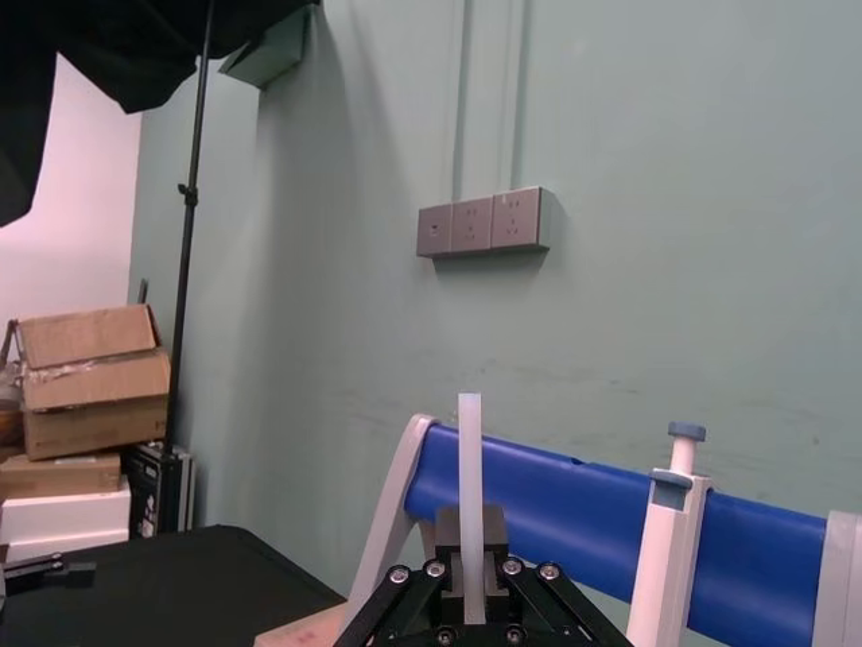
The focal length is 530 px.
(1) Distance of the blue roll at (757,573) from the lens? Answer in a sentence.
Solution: The camera depth at the blue roll at (757,573) is 253 millimetres.
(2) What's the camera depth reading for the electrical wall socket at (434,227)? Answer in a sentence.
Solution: The camera is separated from the electrical wall socket at (434,227) by 944 millimetres.
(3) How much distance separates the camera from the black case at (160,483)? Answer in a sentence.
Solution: The distance from the camera to the black case at (160,483) is 1273 millimetres.
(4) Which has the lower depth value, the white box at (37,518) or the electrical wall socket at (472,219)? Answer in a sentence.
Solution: Weighing the white box at (37,518) against the electrical wall socket at (472,219) for camera distance, the nearer is the electrical wall socket.
